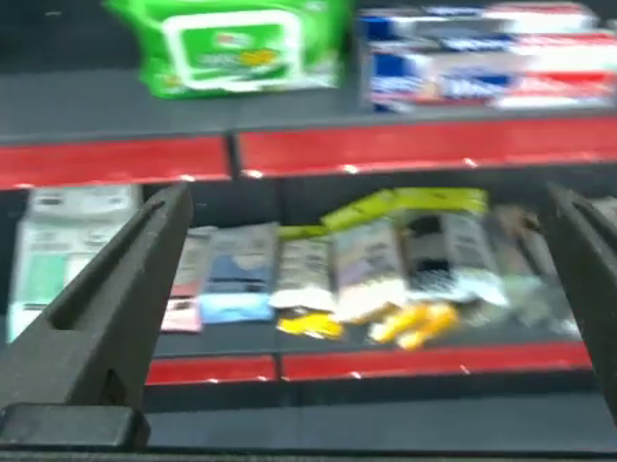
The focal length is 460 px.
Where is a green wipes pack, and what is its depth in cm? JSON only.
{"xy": [237, 29], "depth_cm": 40.3}
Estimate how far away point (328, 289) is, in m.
0.730
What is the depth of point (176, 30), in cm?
40.2
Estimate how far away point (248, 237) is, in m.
0.808
